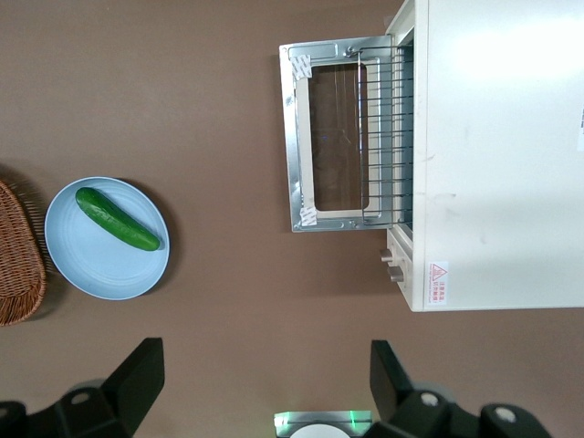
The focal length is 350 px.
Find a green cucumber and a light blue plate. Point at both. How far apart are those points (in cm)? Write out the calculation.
Green cucumber: pixel (96, 205), depth ≈ 58.8 cm
Light blue plate: pixel (110, 269), depth ≈ 64.7 cm
Gap across the image ≈ 11.6 cm
Depth gap = 64.7 − 58.8 = 5.9 cm
Distance = √(gap across the image² + depth gap²) = √(11.6² + 5.9²) = 13.0 cm
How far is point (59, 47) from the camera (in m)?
0.566
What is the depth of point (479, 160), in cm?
37.4
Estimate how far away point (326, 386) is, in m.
0.692
